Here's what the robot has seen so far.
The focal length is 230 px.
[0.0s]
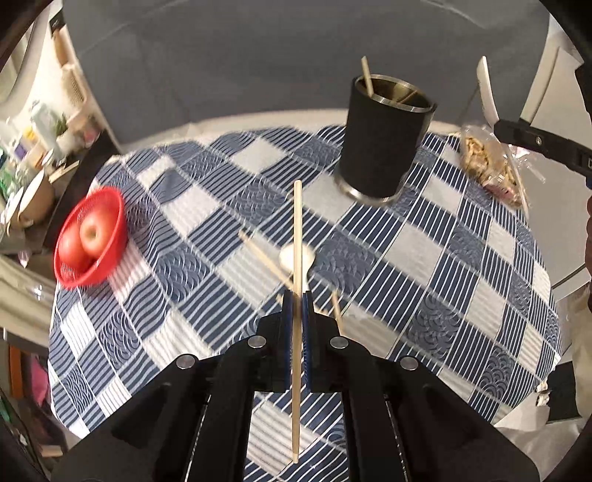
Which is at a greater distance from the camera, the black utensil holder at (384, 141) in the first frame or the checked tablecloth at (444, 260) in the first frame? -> The checked tablecloth.
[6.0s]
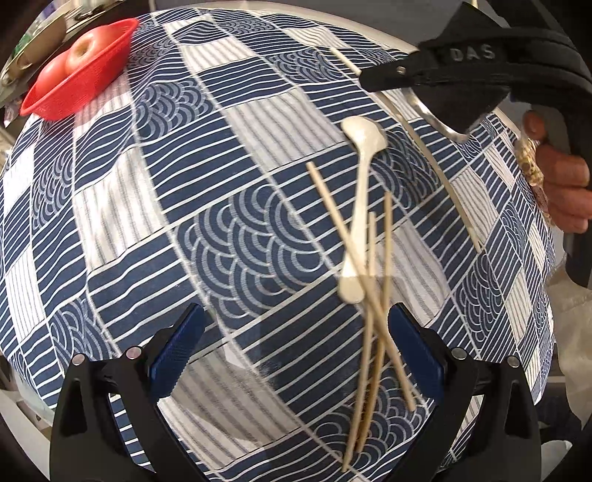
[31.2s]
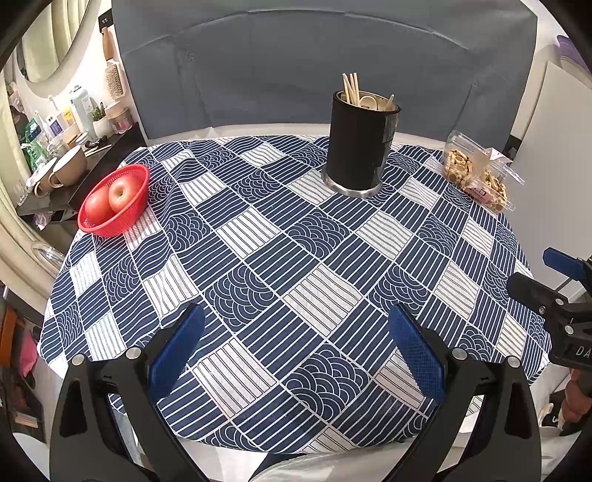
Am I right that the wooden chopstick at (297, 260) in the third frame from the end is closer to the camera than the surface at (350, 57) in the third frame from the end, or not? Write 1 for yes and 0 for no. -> 1
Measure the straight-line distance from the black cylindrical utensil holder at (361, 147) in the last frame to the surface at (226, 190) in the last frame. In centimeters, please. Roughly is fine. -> 24 centimetres.
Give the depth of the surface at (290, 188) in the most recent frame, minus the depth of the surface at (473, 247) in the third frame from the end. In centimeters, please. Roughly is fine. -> 11 centimetres.
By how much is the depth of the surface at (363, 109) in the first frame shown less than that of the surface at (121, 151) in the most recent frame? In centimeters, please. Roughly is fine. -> 26 centimetres.
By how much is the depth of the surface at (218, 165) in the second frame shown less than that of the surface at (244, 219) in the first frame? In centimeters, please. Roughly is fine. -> 17 centimetres.
